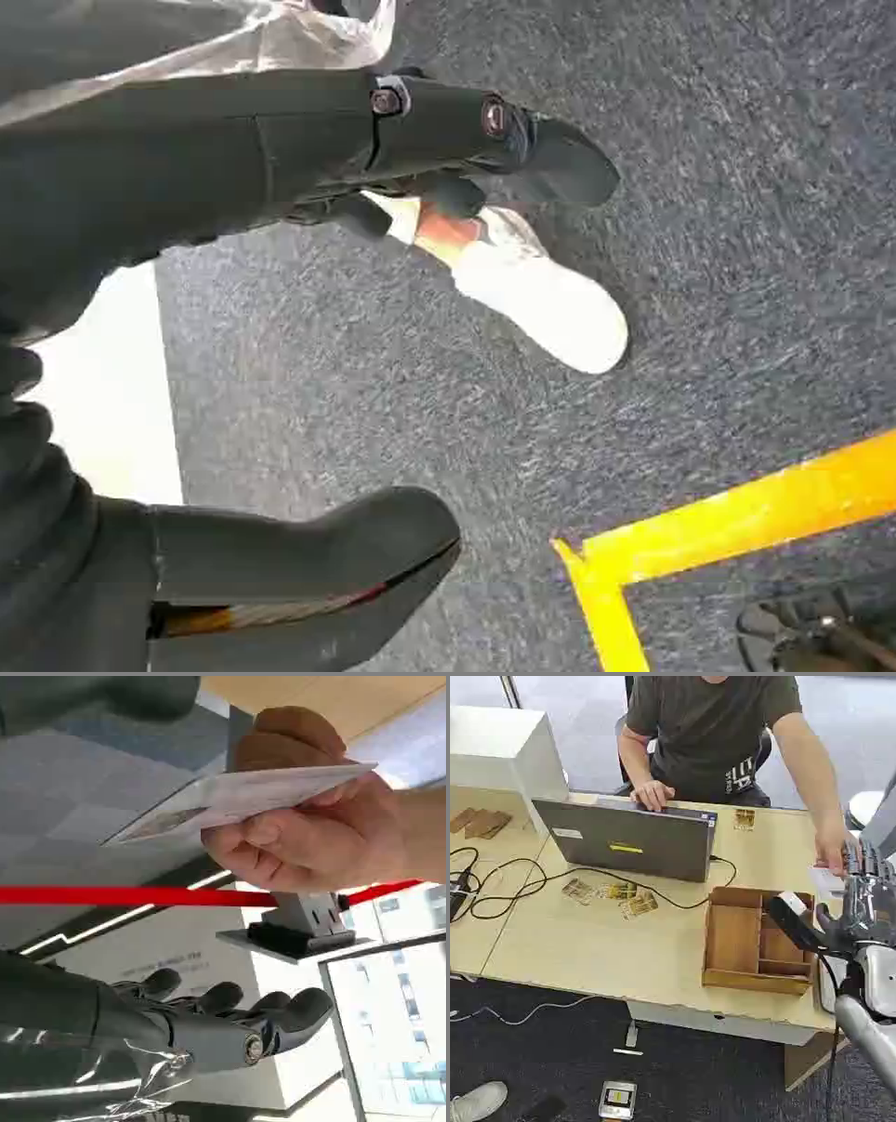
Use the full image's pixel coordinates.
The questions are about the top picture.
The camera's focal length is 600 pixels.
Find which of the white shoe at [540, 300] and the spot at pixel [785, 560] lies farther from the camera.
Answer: the white shoe at [540, 300]
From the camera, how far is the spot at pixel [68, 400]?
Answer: 148.0 cm
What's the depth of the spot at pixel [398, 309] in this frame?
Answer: 97.0 cm
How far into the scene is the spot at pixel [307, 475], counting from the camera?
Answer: 112.9 cm
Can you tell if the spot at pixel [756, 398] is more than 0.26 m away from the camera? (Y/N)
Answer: Y
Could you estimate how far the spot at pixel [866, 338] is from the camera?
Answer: 51.8 cm
